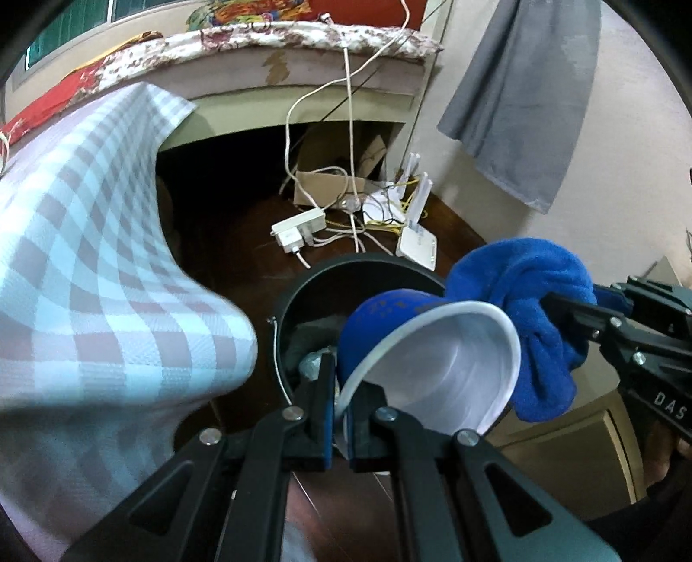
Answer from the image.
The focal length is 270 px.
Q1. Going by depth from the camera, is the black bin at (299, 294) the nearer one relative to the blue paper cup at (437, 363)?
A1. no

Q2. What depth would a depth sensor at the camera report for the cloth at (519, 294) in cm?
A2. It's roughly 12.1 centimetres from the lens.

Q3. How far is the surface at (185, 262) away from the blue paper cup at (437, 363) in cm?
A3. About 61.4 centimetres, straight-line.

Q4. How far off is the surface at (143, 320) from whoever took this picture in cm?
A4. Its depth is about 8.1 centimetres.

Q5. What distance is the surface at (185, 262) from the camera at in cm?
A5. Estimated at 56.4 centimetres.

